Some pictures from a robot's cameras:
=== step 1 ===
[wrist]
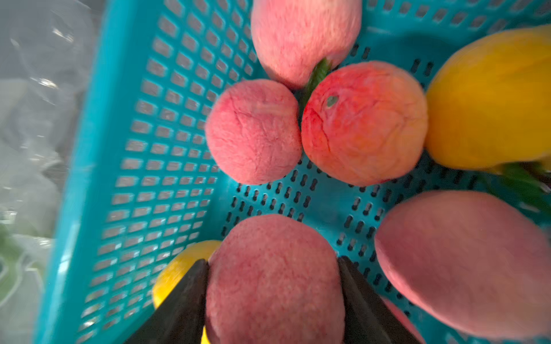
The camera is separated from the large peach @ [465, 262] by 86mm.
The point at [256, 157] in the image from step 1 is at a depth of 117mm.
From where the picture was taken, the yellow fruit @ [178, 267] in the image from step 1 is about 136mm away.
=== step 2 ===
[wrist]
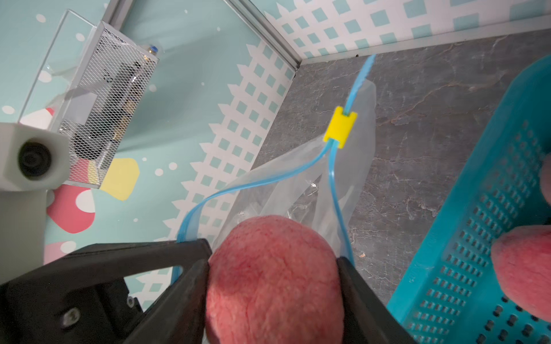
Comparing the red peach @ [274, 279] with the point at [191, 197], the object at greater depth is the point at [191, 197].
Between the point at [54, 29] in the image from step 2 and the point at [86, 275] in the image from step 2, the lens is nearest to the point at [86, 275] in the image from step 2.
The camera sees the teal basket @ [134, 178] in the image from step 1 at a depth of 117mm.
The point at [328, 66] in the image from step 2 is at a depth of 493mm.
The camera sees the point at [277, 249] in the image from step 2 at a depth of 80mm.
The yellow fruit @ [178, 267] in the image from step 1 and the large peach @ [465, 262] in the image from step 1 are 163mm apart.
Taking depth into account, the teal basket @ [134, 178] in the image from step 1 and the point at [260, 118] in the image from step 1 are 84mm apart.
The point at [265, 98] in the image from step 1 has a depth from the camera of 116mm.
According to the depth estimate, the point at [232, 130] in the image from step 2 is 609mm from the camera.
